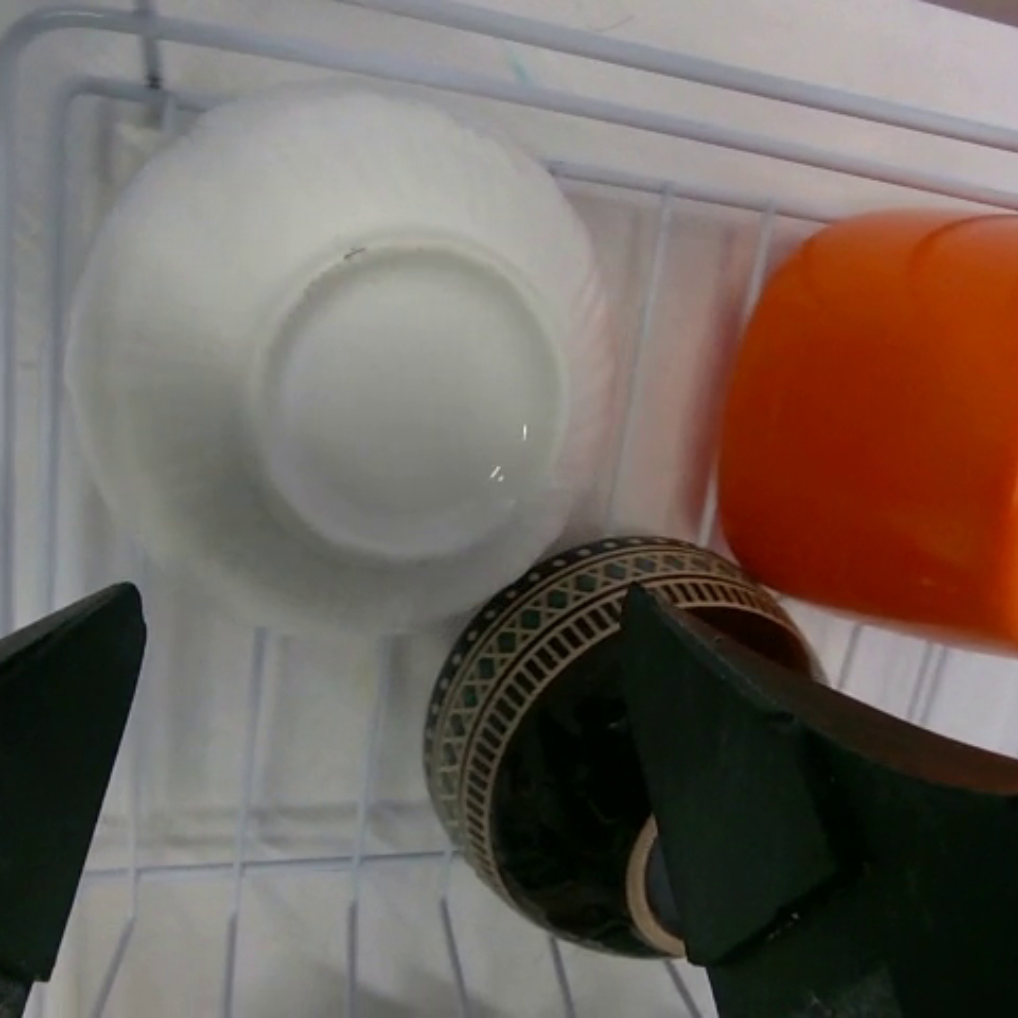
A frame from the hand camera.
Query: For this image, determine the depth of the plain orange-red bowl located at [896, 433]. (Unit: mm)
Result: 175 mm
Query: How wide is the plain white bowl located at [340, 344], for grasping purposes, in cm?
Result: 9.7 cm
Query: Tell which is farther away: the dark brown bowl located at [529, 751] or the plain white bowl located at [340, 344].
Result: The dark brown bowl
